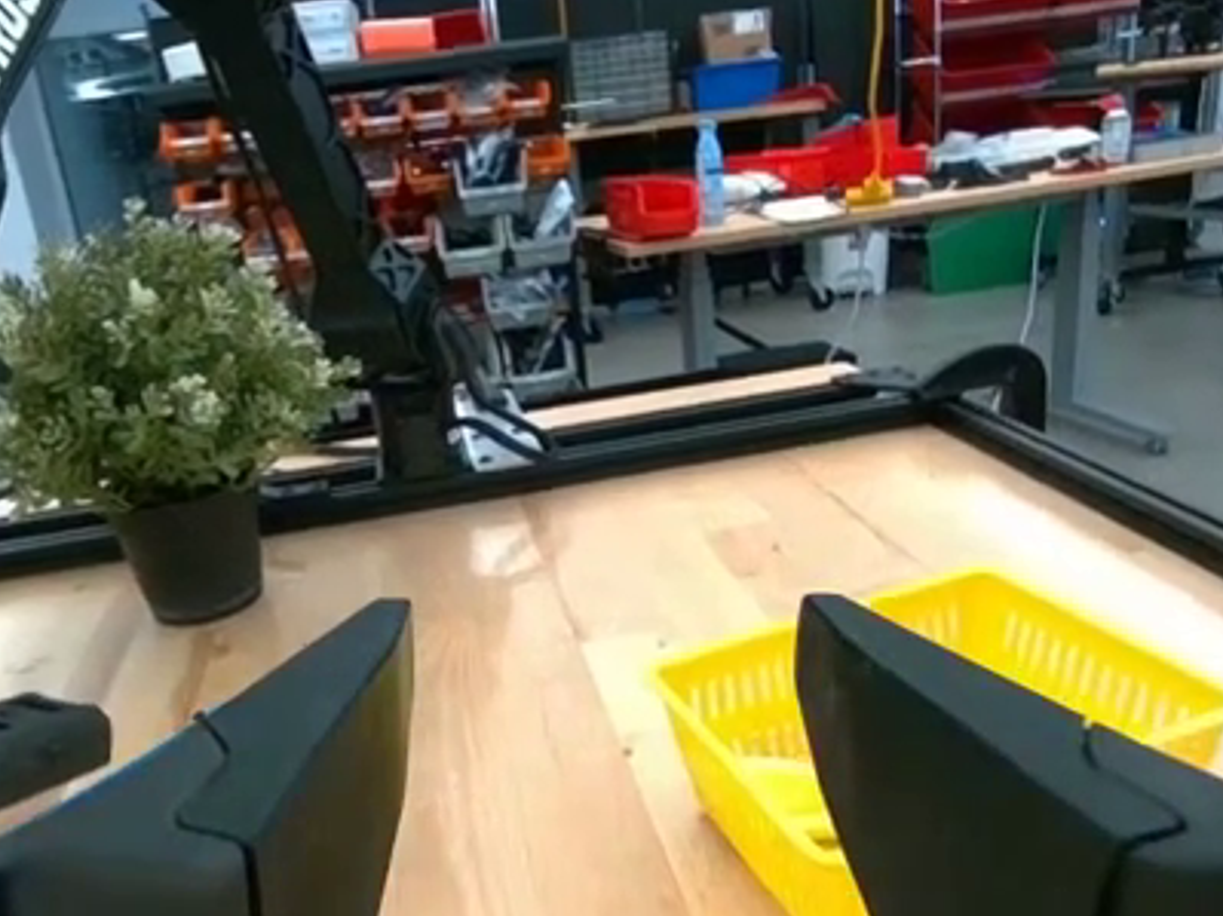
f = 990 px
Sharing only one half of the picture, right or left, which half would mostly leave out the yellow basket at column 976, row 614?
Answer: left
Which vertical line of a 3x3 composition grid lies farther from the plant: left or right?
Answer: right
